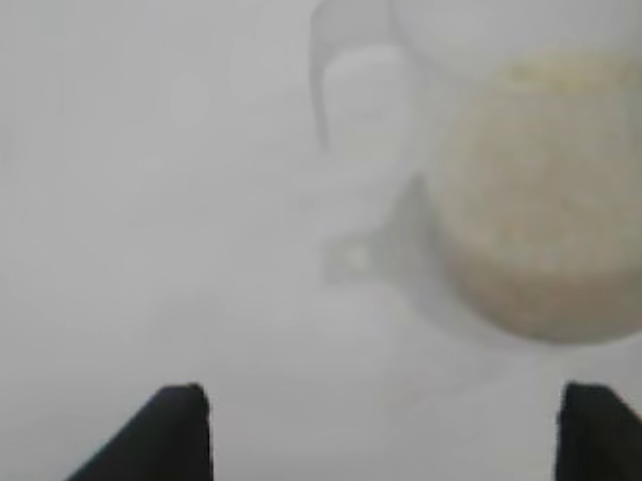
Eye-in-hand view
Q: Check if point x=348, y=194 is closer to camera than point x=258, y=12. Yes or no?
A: Yes.
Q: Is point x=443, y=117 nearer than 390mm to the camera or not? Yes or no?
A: Yes.
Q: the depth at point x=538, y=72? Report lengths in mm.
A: Roughly 229mm.
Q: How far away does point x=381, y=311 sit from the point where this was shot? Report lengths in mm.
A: Roughly 235mm.
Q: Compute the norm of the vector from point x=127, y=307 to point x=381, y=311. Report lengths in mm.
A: Roughly 63mm.
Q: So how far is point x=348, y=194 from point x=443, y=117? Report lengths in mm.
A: Roughly 80mm.
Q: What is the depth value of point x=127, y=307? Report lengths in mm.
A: Roughly 250mm.
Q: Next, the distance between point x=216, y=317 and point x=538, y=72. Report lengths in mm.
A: Roughly 96mm.
